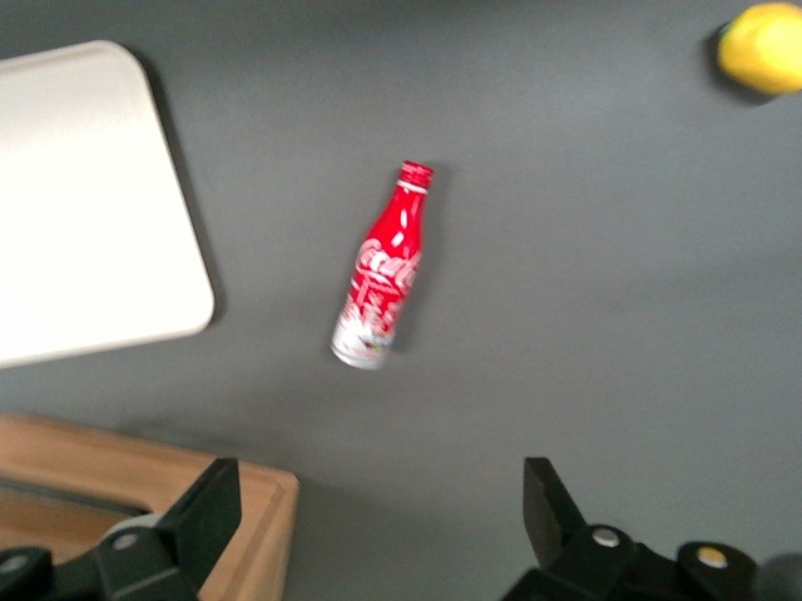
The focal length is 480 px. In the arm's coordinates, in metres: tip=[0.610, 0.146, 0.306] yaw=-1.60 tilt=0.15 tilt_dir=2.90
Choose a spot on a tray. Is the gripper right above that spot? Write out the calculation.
Tray: pixel (88, 199)
Spot straight below the gripper: (406, 275)
Gap right in the image ≈ -0.298 m
Gap up in the image ≈ 0.068 m
Image right, in the arm's axes = (cos(yaw), sin(yaw)) = (cos(-1.60), sin(-1.60)) = (-0.029, -1.000)
Image up, in the arm's axes = (-sin(yaw), cos(yaw)) = (1.000, -0.029)
Move = gap right × image right + gap up × image up = -0.298 × (-0.029, -1.000) + 0.068 × (1.000, -0.029) = (0.077, 0.296) m
New position = tip + move = (0.610, 0.146) + (0.077, 0.296) = (0.687, 0.442) m
Length of the move = √(0.077² + 0.296²) = 0.306 m
Lined up (within 0.02 m)? 0.306 ≥ 0.02, so no
